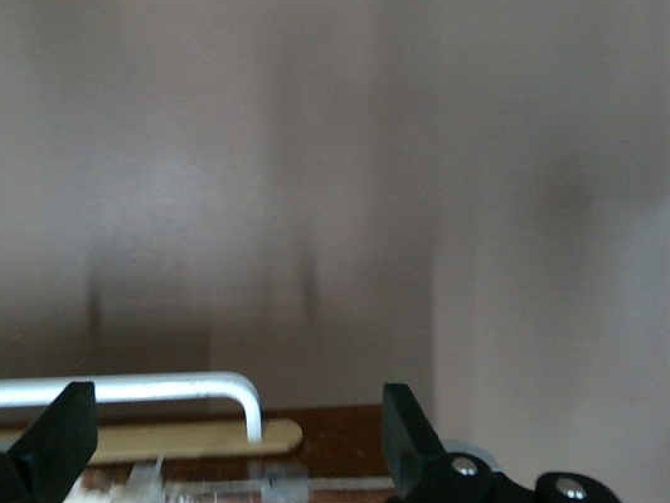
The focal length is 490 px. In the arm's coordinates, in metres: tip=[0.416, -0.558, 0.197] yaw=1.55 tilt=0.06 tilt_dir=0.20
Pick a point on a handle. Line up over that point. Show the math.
Handle: at (154, 387)
Where the gripper would land: (253, 253)
Offset right in the picture: about -0.051 m
Offset up in the picture: about -0.043 m
Picture right, in the arm's axes = (cos(yaw), sin(yaw)) = (cos(1.55), sin(1.55)) = (0.021, 1.000)
Picture up, in the arm's axes = (-sin(yaw), cos(yaw)) = (-1.000, 0.021)
Move = offset right * picture right + offset up * picture up = -0.051 * (0.021, 1.000) + (-0.043) * (-1.000, 0.021) = (0.042, -0.052) m
New position = tip + move = (0.416, -0.558) + (0.042, -0.052) = (0.458, -0.610) m
Distance to move = sqrt(0.042^2 + (-0.052)^2) = 0.067 m
Lined up before moving (within 0.02 m)? 0.067 >= 0.02, so no
